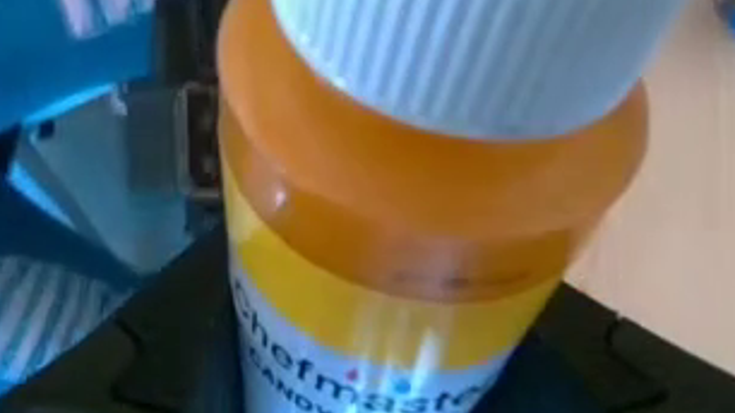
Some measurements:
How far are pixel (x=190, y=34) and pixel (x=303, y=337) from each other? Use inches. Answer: 10.5 in
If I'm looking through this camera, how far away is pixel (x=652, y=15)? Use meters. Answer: 0.046 m
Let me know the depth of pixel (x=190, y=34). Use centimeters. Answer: 31.2 cm
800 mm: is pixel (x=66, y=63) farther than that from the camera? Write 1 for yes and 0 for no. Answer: 0
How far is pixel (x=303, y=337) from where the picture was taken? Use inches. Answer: 2.6 in
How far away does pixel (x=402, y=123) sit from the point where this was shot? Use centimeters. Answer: 5.1 cm
